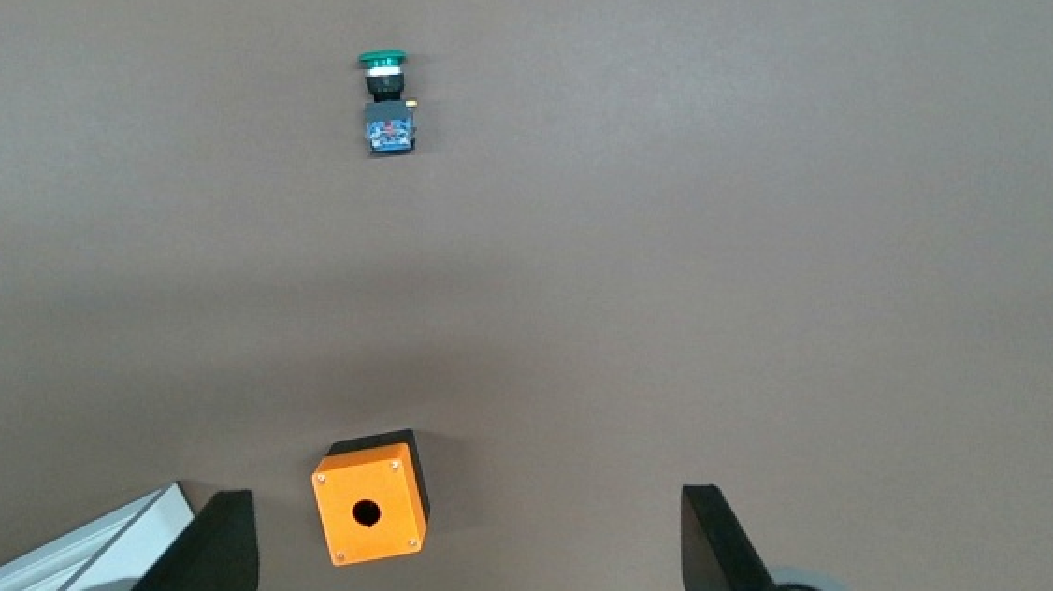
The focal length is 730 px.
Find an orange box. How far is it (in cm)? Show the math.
Location: (369, 487)
Opposite edges: (359, 440), (383, 557)
Apparent span = sqrt((383 - 359)**2 + (557 - 440)**2) = 119 px
Real span ~ 9.5 cm
Depth = focal length * real span / apparent span = 730 * 9.5 / 119 = 58.3 cm
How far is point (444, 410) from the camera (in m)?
0.617
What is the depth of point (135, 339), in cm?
61.0
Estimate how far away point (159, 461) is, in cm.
62.2
